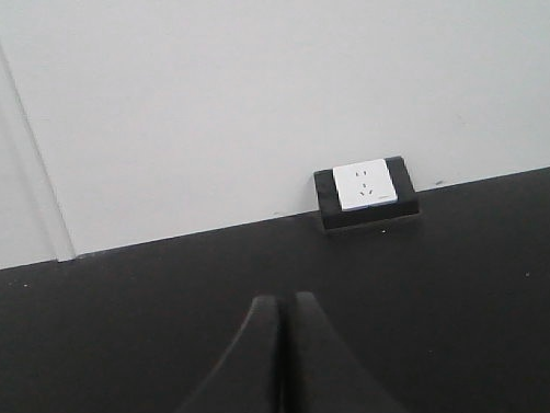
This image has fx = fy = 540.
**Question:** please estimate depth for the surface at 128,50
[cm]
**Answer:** It's 78.0cm away.

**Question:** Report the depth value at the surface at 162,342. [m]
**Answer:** Looks like 0.601m.

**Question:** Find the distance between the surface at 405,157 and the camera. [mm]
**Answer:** About 869mm.

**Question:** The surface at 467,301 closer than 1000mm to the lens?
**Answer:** Yes.

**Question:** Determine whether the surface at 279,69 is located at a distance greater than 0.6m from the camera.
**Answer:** Yes.

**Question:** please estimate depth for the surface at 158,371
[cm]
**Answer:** The camera is 55.3cm from the surface at 158,371.

